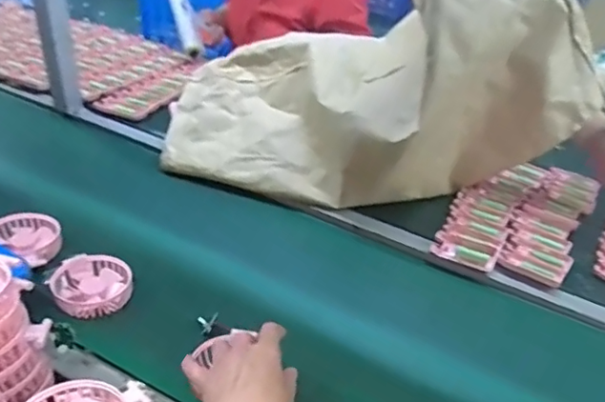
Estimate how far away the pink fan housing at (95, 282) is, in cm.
69.4
